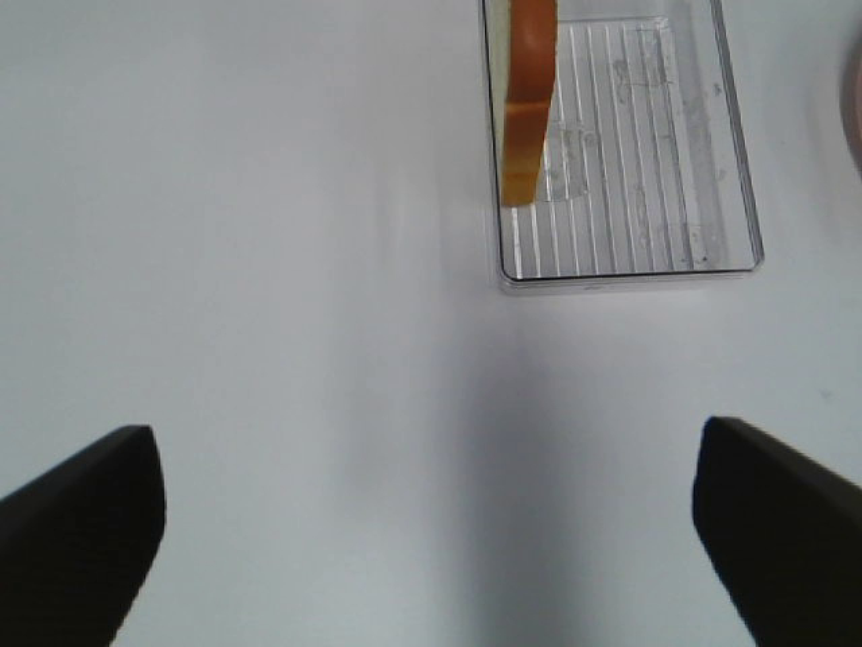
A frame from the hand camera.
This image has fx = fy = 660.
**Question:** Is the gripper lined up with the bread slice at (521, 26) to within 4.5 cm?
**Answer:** No.

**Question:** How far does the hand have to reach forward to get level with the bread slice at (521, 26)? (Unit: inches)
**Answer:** It's 7.8 in.

